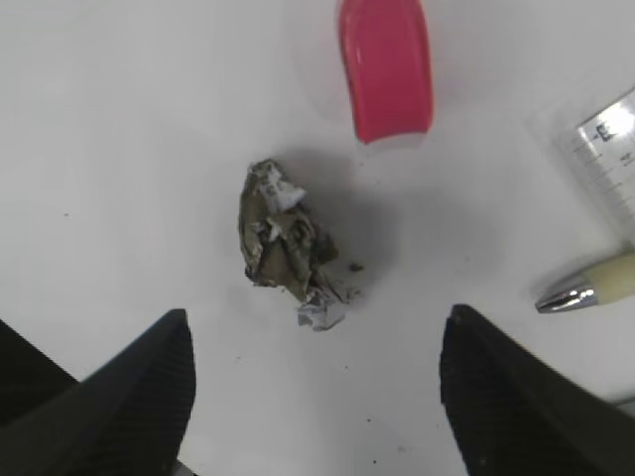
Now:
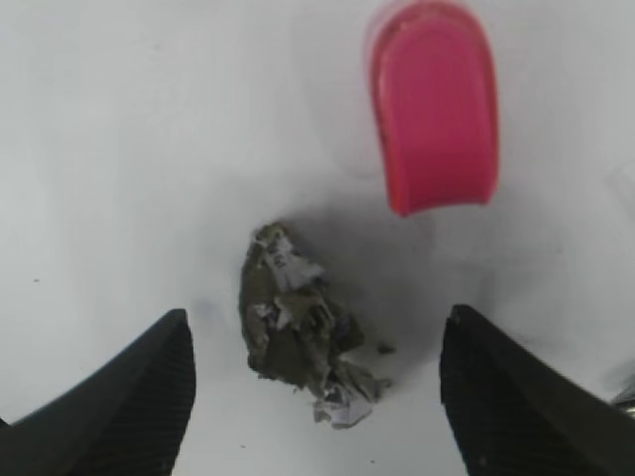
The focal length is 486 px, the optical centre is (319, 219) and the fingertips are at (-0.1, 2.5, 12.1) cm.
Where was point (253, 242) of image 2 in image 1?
[250, 173]
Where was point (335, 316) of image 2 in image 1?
[315, 232]
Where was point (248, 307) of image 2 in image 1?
[246, 226]
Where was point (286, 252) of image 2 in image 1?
[276, 181]
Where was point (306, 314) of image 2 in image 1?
[292, 228]
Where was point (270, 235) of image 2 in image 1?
[263, 168]
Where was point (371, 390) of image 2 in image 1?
[344, 293]
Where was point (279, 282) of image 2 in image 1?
[270, 206]
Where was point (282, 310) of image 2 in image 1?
[273, 226]
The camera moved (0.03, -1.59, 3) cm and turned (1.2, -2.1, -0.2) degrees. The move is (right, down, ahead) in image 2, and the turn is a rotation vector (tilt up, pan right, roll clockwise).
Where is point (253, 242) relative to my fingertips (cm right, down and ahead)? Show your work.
In image 1: (250, 173)
Lens distortion: small
With the camera's turn undone = (250, 173) rotated by (-1.2, 2.1, 0.2) degrees = (268, 183)
Disparity in y = 183 − 242 = -59 px
Pixels from centre = 183 − 219 = -36 px
Depth = (focal length × move down − pixels from centre × move ahead) ÷ disparity = (486 × (-1.59) − (-36) × 3) ÷ (-59) = (-772.74 − (-108)) ÷ (-59) = -664.74 ÷ (-59) = 11.3 cm
Right of the camera = (x − centre x) × depth ÷ focal length = (253 − 319) × 11.3 ÷ 486 = -1.5 cm
Down from the camera = (y − centre y) × depth ÷ focal length = (242 − 219) × 11.3 ÷ 486 = 0.5 cm
From the fingertips = (right, down, depth) − fingertips = (-1.5, 0.5, 11.3) − (-0.1, 2.5, 12.1) = (-1.4, -2.0, -0.8) cm
Would closing now pinch that exact spot? no
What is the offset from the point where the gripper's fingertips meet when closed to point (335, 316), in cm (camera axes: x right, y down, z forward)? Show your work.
In image 1: (315, 232)
Lens distortion: small
With the camera's turn undone = (315, 232) rotated by (-1.2, 2.1, 0.2) degrees = (333, 242)
Disparity in y = 242 − 316 = -74 px
Pixels from centre = 242 − 219 = 23 px
Depth = (focal length × move down − pixels from centre × move ahead) ÷ disparity = (486 × (-1.59) − 23 × 3) ÷ (-74) = (-772.74 − 69) ÷ (-74) = -841.74 ÷ (-74) = 11.4 cm
Right of the camera = (x − centre x) × depth ÷ focal length = (335 − 319) × 11.4 ÷ 486 = 0.4 cm
Down from the camera = (y − centre y) × depth ÷ focal length = (316 − 219) × 11.4 ÷ 486 = 2.3 cm
From the fingertips = (right, down, depth) − fingertips = (0.4, 2.3, 11.4) − (-0.1, 2.5, 12.1) = (0.5, -0.2, -0.7) cm
Would closing now pinch that exact spot? yes
